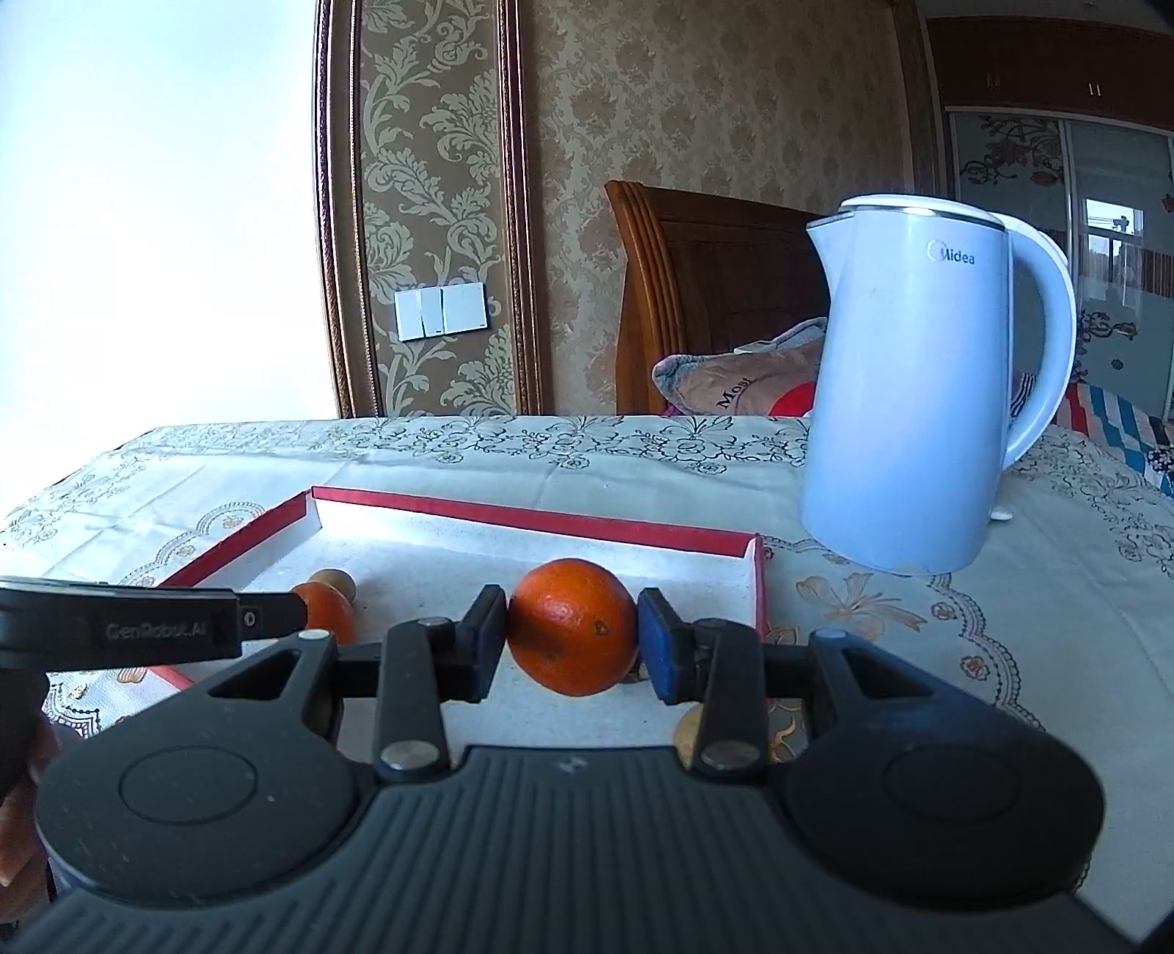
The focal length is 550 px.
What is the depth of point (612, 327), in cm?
125.2
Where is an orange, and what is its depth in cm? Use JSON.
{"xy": [572, 617], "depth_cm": 12.6}
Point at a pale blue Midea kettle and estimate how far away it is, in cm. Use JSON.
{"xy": [910, 445], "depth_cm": 28.3}
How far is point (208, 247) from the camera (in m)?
0.734
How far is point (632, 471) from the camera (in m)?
0.467
